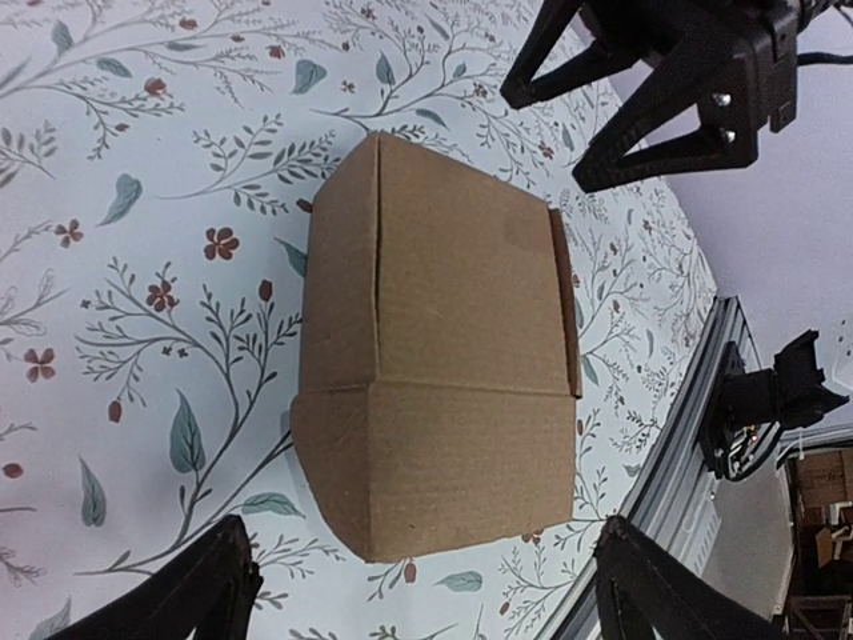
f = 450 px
Which direction, right or left, would a robot push the box near x=433, y=410 to get it to the flowered table cover near x=176, y=130?

left

Hey, in this wrist-cam shot, is the flowered table cover near x=176, y=130 down or up from the box near x=433, y=410?

up

Is advancing the gripper 10 centimetres enough to take its fingertips past the box near x=433, y=410? Return a boolean.

True

